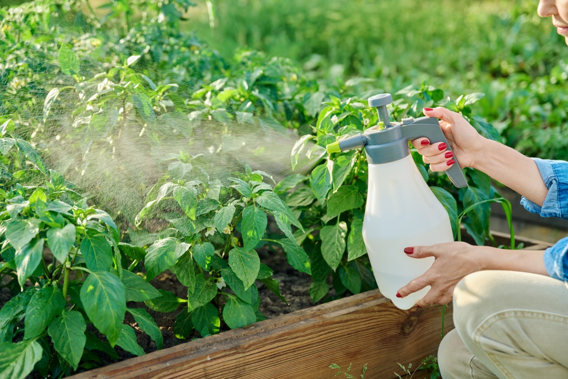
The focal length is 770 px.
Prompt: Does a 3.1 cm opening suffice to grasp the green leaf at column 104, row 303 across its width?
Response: no

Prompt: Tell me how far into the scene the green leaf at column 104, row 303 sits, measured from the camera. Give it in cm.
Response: 96.9 cm

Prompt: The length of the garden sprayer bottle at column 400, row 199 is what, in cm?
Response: 30.5 cm

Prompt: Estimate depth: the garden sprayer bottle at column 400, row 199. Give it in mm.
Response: 1079 mm

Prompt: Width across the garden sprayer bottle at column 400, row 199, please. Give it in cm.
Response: 14.3 cm

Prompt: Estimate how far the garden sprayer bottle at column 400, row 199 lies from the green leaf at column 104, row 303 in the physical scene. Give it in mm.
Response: 425 mm

